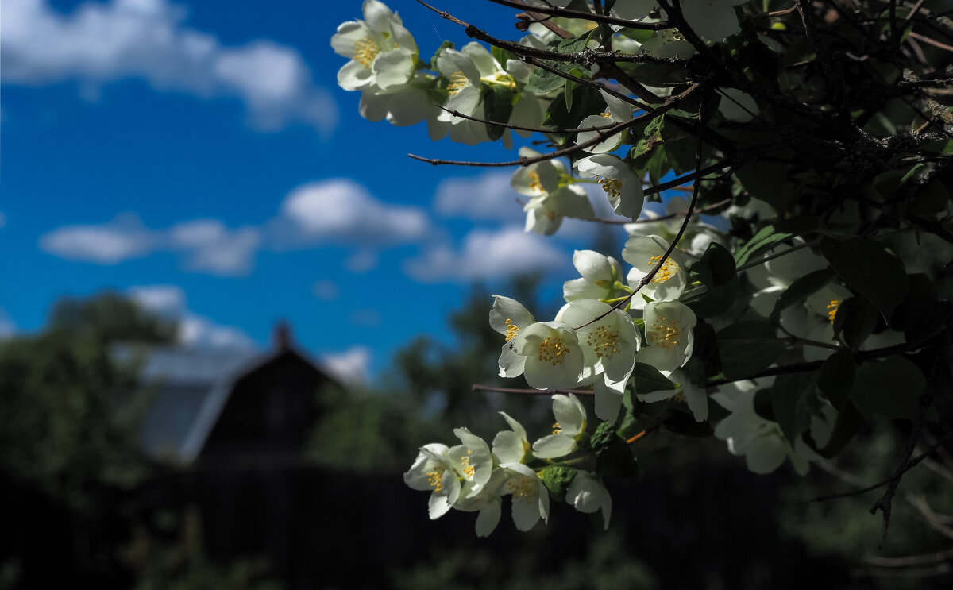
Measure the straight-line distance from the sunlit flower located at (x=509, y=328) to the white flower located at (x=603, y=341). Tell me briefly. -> About 2.3 inches apart.
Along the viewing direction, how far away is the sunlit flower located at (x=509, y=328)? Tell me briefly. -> Maybe 22.4 inches.
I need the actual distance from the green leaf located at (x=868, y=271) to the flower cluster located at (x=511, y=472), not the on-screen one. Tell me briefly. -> Roughly 7.6 inches in a straight line.
